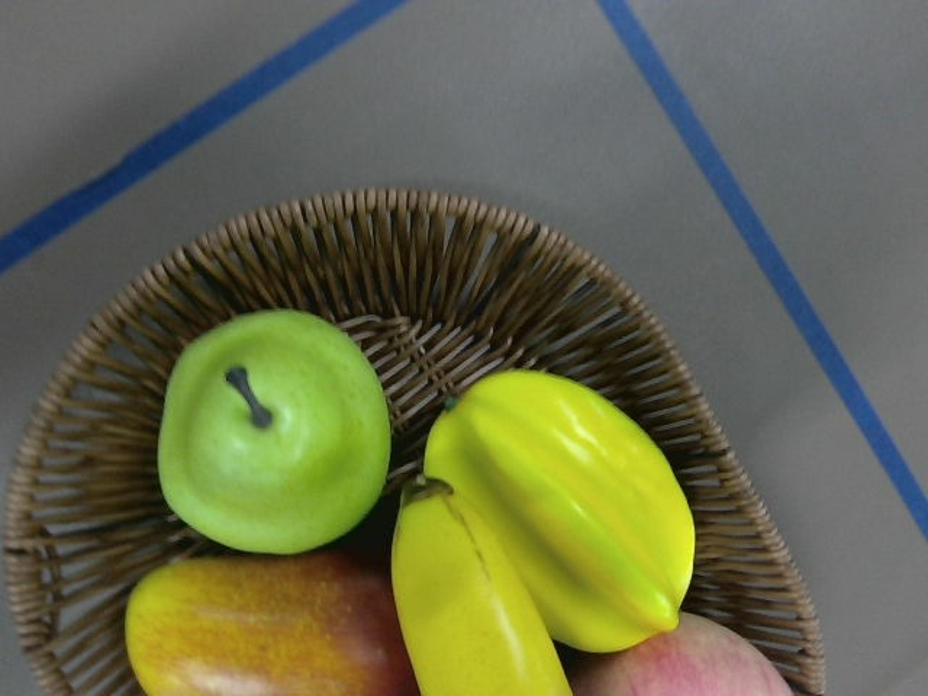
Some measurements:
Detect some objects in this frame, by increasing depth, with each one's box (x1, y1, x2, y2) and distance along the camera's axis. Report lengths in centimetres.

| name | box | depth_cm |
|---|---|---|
| green apple | [158, 309, 392, 554] | 16.1 |
| yellow banana | [392, 477, 571, 696] | 16.7 |
| yellow banana | [425, 370, 695, 652] | 19.8 |
| red yellow mango | [126, 550, 418, 696] | 19.9 |
| brown wicker basket | [4, 190, 825, 695] | 24.0 |

